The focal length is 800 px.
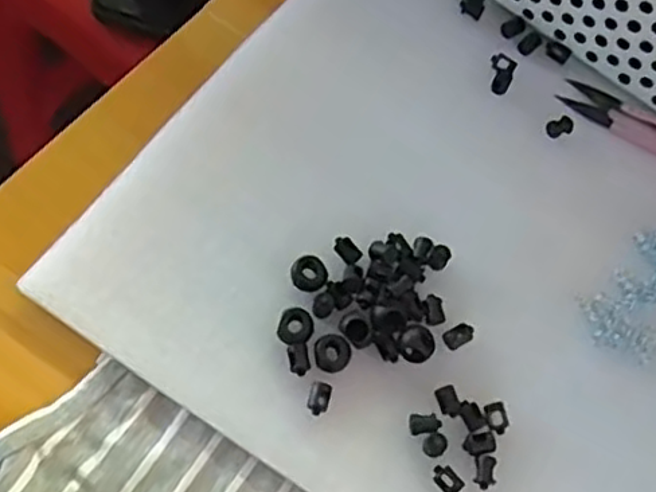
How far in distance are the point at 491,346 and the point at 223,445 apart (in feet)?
0.442

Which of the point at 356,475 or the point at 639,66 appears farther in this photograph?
the point at 639,66

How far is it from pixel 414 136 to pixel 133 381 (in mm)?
192

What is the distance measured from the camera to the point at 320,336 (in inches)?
14.79

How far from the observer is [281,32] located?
1.488 feet

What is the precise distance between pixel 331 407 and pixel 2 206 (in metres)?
0.204

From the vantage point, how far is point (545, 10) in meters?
0.461

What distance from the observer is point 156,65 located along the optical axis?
462 mm

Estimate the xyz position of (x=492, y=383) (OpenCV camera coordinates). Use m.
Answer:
(0.078, 0.065, 0.375)

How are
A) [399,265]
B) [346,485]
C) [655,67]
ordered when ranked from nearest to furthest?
1. [346,485]
2. [399,265]
3. [655,67]

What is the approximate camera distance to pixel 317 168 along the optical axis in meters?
0.417

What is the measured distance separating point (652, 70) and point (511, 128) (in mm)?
85

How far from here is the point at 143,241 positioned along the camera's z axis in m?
0.396

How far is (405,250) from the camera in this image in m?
0.397

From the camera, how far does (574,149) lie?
443 mm

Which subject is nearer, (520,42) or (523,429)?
(523,429)

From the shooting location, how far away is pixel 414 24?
0.466m

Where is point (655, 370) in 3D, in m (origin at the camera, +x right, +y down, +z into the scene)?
(0.161, 0.061, 0.388)

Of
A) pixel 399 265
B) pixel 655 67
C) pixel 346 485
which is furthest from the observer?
pixel 655 67

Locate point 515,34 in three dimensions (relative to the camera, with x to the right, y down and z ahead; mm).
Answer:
(112, -126, 478)

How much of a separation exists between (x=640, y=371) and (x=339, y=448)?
153mm

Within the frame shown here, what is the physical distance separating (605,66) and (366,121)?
148mm

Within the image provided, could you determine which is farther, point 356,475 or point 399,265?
point 399,265
